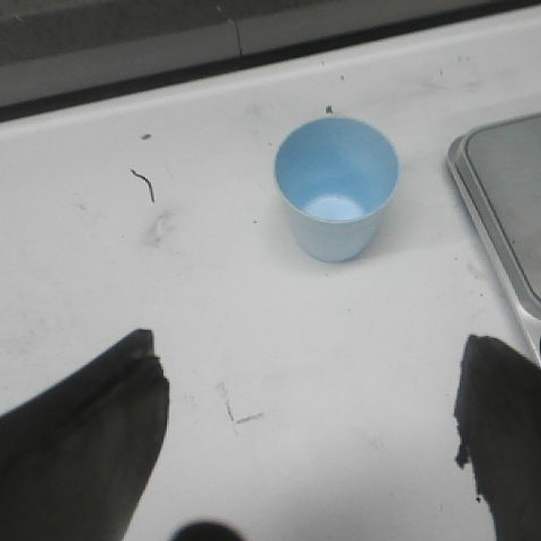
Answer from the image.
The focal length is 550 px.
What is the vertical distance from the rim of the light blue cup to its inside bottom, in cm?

Approximately 7.5 centimetres.

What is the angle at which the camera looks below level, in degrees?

Approximately 66 degrees.

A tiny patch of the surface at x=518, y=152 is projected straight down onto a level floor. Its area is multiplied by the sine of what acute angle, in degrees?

Approximately 87 degrees.

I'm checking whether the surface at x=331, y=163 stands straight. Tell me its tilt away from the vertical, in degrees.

Approximately 8 degrees.

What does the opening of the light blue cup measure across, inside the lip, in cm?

Approximately 7.2 centimetres.

